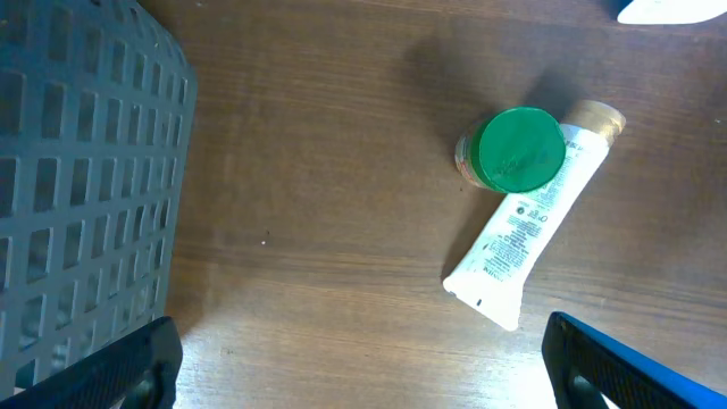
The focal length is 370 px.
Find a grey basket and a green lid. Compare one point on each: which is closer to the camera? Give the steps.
Grey basket: pixel (99, 81), depth ≈ 20.8 cm
Green lid: pixel (518, 143), depth ≈ 27.7 cm
Compare the depths: 20.8 < 27.7
Closer: grey basket
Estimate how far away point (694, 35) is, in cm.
34.5
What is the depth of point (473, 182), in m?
0.353
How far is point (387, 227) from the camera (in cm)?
36.9
